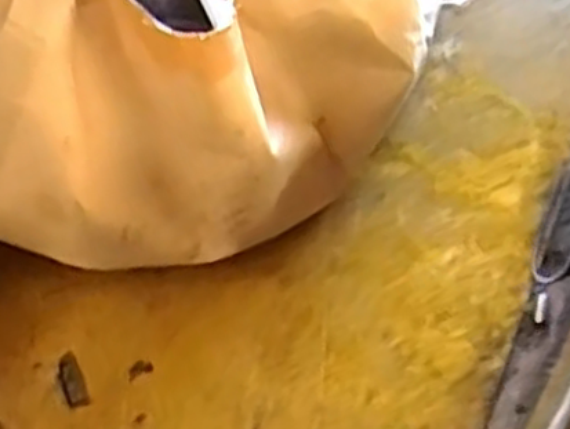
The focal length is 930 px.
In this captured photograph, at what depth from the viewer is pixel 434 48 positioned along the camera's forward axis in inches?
37.75

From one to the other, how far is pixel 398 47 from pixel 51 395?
423 millimetres

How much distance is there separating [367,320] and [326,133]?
17.2 cm

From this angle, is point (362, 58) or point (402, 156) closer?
point (362, 58)

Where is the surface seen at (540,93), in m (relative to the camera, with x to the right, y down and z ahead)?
(0.252, -0.122, 0.954)

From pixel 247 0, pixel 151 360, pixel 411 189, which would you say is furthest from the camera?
pixel 411 189

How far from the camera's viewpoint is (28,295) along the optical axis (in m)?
0.834

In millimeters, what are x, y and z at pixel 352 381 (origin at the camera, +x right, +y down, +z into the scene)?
(57, 143, 840)

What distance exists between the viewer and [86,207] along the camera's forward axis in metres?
0.763

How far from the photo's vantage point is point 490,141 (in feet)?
3.069

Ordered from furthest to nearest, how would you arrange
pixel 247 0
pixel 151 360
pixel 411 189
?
pixel 411 189 > pixel 151 360 > pixel 247 0

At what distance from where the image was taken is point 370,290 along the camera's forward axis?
870 mm

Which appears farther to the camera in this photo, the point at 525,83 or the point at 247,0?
the point at 525,83

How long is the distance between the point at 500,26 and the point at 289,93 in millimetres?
277

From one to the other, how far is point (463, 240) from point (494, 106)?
0.482 feet

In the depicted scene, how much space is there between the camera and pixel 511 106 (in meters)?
0.948

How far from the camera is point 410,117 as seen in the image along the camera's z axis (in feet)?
3.060

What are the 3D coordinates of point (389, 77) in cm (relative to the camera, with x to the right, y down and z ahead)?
(9.1, -12.0, 82.2)

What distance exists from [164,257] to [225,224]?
0.069m

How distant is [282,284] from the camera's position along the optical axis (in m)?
0.864

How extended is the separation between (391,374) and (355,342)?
1.57 inches

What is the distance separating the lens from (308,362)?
84.3 cm

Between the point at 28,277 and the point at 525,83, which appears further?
the point at 525,83
